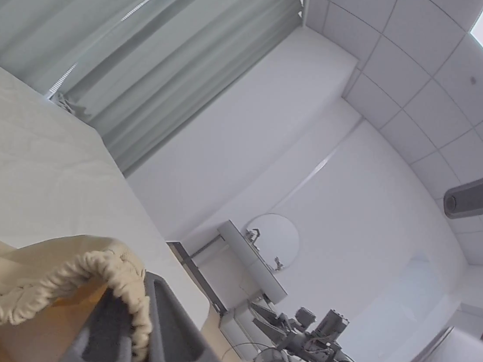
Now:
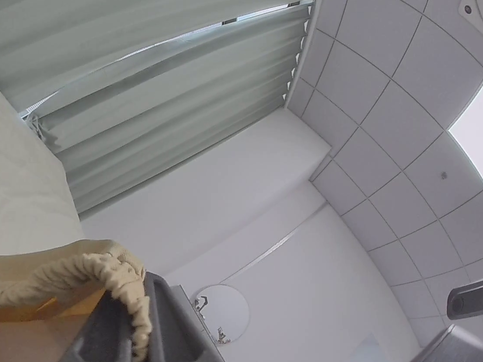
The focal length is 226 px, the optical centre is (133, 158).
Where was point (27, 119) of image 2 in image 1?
[54, 99]
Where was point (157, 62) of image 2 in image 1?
[161, 10]
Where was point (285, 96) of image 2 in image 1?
[300, 13]
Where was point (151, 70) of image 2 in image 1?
[157, 20]
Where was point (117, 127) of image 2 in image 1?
[139, 83]
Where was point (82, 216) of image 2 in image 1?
[126, 173]
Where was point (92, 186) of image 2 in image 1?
[129, 143]
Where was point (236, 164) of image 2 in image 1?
[264, 92]
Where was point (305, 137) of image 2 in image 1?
[330, 53]
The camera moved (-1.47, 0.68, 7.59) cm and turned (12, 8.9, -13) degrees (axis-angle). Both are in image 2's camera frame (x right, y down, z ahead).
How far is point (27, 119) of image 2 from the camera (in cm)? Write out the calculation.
In image 1: (54, 99)
Lens distortion: too large to triangulate
Depth by eye ≈ 127.0 cm
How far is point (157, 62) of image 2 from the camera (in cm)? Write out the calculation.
In image 1: (161, 10)
Lens distortion: too large to triangulate
Depth by eye ≈ 135.2 cm
